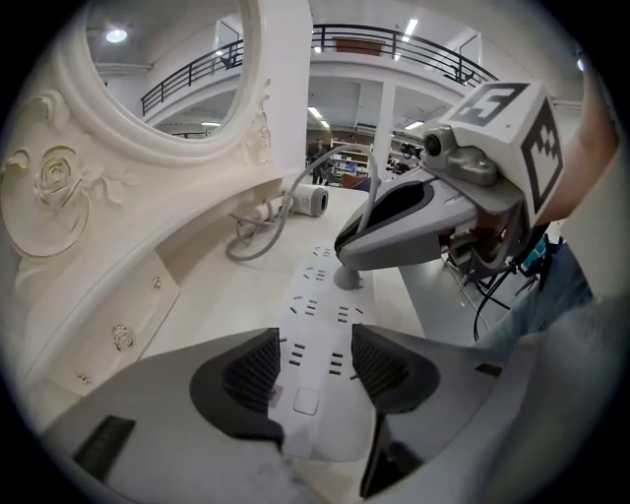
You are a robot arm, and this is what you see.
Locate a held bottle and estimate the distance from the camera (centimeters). No held bottle in this image.
Can you see the power strip? Return a boolean. True
